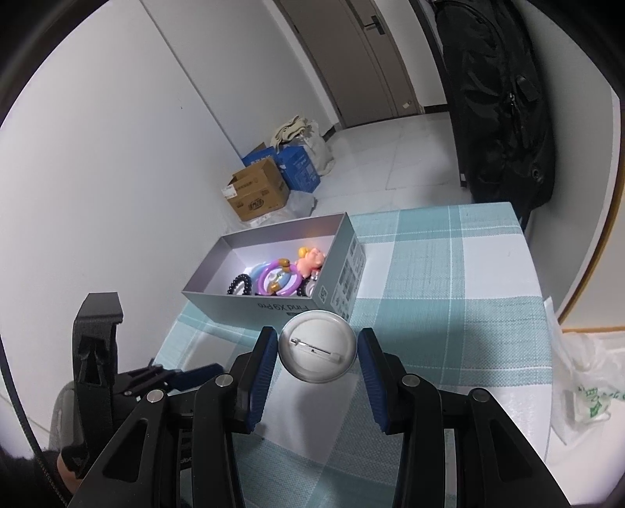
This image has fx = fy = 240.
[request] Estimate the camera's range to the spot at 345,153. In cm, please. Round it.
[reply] Looks like 167 centimetres.
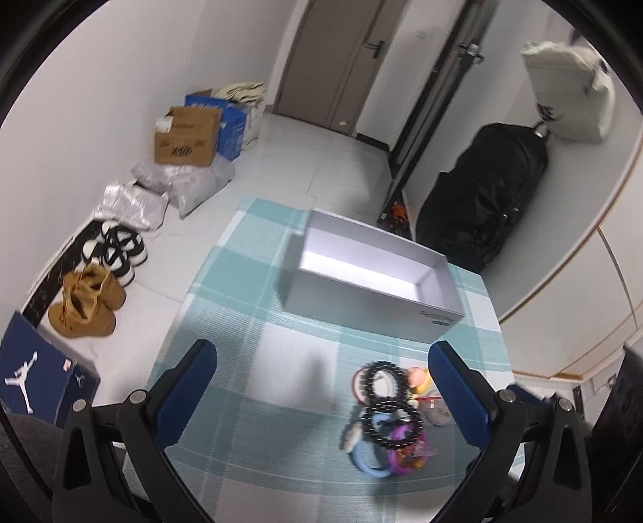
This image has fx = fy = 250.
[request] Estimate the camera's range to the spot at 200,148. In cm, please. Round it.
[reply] Looks like 82 centimetres.
